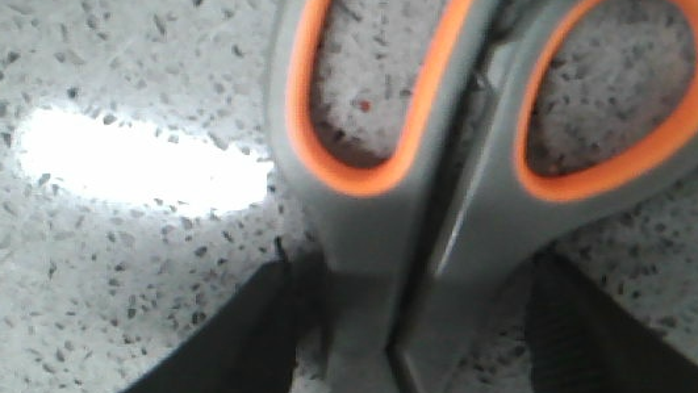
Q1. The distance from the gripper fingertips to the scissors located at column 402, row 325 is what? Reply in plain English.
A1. About 0.5 cm straight-line.

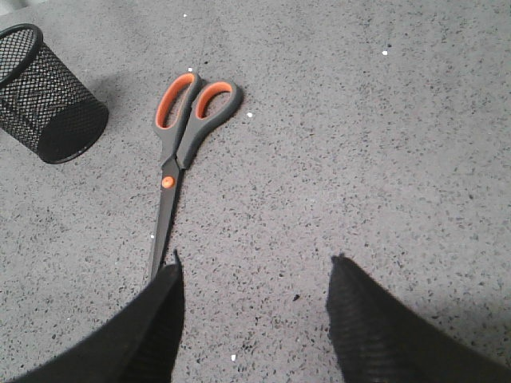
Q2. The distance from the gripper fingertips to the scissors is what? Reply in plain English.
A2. About 23.4 cm straight-line.

